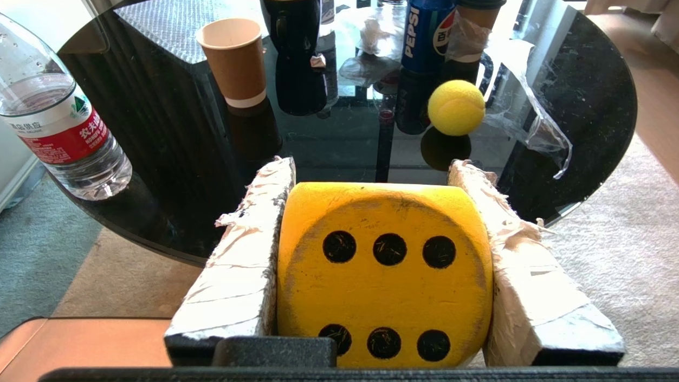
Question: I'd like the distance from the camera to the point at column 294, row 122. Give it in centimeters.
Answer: 46.1 centimeters

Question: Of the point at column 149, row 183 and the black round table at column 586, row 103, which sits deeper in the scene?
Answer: The black round table at column 586, row 103

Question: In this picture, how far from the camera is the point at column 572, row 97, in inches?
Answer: 19.3 inches

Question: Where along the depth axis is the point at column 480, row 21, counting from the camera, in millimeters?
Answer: 486 millimeters

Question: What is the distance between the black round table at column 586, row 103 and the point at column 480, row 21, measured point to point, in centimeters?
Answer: 18.7 centimeters

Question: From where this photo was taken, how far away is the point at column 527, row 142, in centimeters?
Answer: 42.9 centimeters

